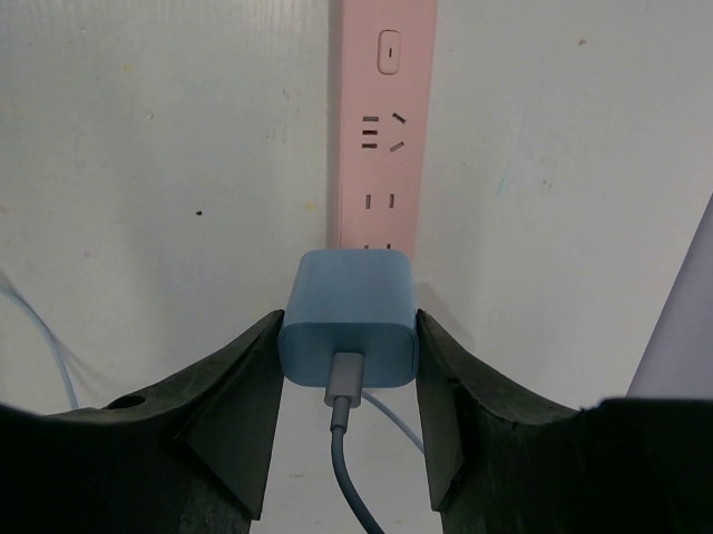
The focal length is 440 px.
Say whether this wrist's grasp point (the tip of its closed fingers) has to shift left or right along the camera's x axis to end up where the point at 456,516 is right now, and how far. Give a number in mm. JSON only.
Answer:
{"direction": "right", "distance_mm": 22}

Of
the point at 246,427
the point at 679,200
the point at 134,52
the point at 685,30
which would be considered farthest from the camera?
the point at 679,200

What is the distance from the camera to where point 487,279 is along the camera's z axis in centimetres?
29.8

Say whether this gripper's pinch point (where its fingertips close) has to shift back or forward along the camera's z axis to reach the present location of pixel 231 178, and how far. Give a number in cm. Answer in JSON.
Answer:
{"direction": "forward", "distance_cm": 8.0}

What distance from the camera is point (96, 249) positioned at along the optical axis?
0.748ft

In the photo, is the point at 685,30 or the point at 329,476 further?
the point at 329,476

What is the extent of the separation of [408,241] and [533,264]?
0.365ft

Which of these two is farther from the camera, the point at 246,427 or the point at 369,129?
the point at 369,129

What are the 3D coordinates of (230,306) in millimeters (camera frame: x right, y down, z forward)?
(-81, 25, 260)

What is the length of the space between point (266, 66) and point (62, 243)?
5.43 inches

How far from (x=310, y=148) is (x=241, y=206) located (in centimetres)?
4.9

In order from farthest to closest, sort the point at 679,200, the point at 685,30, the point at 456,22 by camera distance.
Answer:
the point at 679,200
the point at 685,30
the point at 456,22

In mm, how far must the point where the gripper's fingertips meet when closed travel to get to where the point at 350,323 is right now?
25

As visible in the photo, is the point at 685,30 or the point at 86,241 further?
the point at 685,30

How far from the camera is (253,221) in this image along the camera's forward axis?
24.2 cm

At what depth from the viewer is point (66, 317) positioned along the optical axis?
239 millimetres

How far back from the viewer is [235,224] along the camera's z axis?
24.0 cm

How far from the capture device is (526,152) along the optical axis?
0.868 ft

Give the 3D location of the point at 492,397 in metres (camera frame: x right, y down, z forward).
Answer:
(0.022, 0.023, 0.077)

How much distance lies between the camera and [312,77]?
0.218 metres

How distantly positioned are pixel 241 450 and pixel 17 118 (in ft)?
0.648

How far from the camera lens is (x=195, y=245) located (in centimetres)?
24.0

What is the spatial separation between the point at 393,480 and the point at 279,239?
23.4 cm

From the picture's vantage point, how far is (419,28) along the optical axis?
0.643 ft

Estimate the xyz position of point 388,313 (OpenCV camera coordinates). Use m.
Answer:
(0.007, 0.014, 0.128)

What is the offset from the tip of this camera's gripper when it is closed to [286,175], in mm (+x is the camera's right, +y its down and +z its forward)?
(-37, -67, 87)

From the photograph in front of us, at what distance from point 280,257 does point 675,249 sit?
0.968 feet
